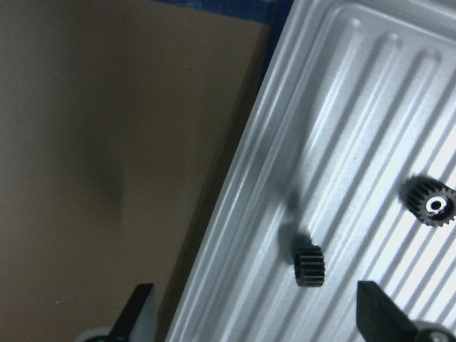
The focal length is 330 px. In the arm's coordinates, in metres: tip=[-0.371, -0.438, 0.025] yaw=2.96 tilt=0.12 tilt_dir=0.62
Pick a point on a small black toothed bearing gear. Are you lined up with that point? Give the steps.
Small black toothed bearing gear: at (309, 261)
Where the gripper would land: (254, 258)
Gap right in the picture: about 0.030 m
Gap up in the picture: about 0.005 m
Picture right, in the arm's axes = (cos(yaw), sin(yaw)) = (cos(2.96), sin(2.96)) = (-0.984, 0.181)
Picture up, in the arm's axes = (-sin(yaw), cos(yaw)) = (-0.181, -0.984)
Move = gap right * picture right + gap up * picture up = 0.030 * (-0.984, 0.181) + 0.005 * (-0.181, -0.984) = (-0.030, 0.001) m
Target = tip + move = (-0.371, -0.438) + (-0.030, 0.001) = (-0.401, -0.437) m
Distance to move = sqrt((-0.030)^2 + 0.001^2) = 0.030 m
Lined up (within 0.02 m)? 0.030 >= 0.02, so no
